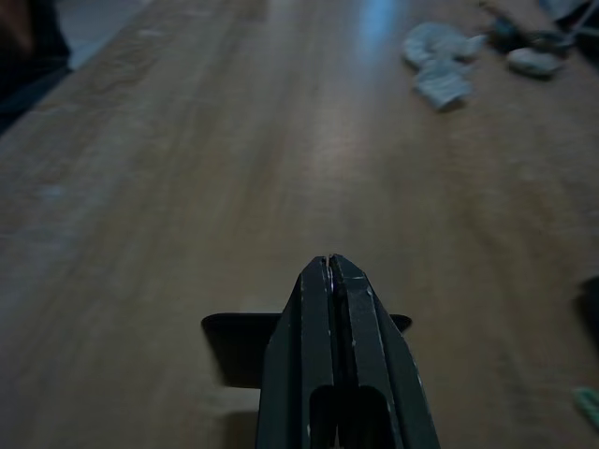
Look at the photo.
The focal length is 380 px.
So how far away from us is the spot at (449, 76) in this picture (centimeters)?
I'd say 46.1 cm.
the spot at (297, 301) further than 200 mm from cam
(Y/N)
N
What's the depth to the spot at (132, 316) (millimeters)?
Maybe 244 mm.
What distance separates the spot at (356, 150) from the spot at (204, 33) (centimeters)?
About 30.5 cm, straight-line.
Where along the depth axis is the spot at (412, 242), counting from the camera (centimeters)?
It's 30.5 cm away.
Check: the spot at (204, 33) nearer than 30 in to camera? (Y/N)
Y
